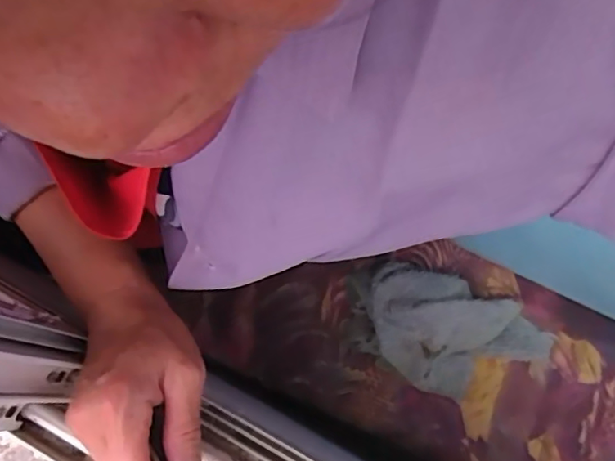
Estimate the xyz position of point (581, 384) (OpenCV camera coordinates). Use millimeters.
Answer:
(318, 179, 652)

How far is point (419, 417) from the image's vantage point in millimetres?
639

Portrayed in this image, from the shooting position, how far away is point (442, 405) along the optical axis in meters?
0.64

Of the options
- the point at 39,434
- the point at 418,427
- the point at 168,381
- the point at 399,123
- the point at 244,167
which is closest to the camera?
the point at 399,123

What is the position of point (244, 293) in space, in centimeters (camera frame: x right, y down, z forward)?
(-7.5, 7.5, 67.2)

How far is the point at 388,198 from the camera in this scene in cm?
24.4

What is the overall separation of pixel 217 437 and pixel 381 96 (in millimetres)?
254

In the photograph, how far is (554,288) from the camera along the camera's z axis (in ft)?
2.23

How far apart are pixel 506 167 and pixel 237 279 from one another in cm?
16.7

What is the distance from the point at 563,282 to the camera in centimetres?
67.8

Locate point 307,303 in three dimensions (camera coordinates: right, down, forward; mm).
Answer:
(0, 87, 672)

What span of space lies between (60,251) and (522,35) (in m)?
0.30

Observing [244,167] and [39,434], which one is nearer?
[244,167]

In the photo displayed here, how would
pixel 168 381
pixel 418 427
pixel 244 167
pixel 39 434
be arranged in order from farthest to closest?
1. pixel 418 427
2. pixel 39 434
3. pixel 168 381
4. pixel 244 167

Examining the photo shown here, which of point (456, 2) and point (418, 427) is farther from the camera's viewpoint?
point (418, 427)

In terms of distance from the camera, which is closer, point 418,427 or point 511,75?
point 511,75

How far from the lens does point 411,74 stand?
0.674 feet

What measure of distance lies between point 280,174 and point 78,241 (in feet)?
0.55

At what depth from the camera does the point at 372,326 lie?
0.64 meters

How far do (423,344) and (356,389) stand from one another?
93mm

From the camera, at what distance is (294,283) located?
26.66 inches

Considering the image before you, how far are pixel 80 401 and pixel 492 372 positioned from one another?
19.44 inches

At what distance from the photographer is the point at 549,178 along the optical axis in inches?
9.10
